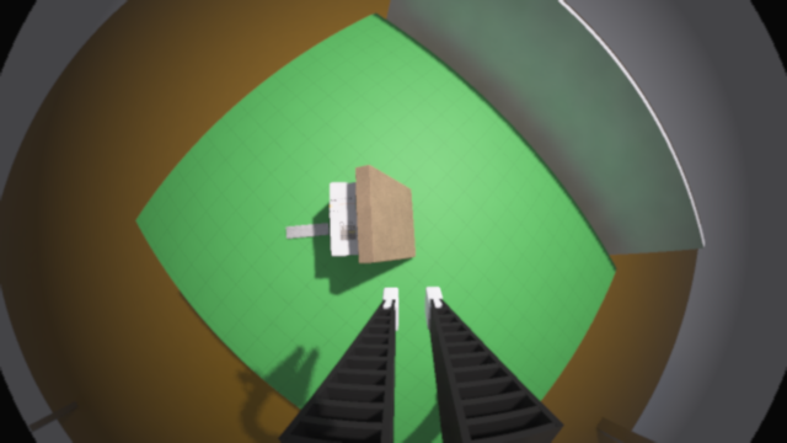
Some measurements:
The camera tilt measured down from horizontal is 78 degrees.
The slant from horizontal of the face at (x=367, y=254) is 32 degrees.
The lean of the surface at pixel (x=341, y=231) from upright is 90 degrees.
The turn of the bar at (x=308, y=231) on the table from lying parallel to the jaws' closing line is 6 degrees.
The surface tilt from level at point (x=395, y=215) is 57 degrees.
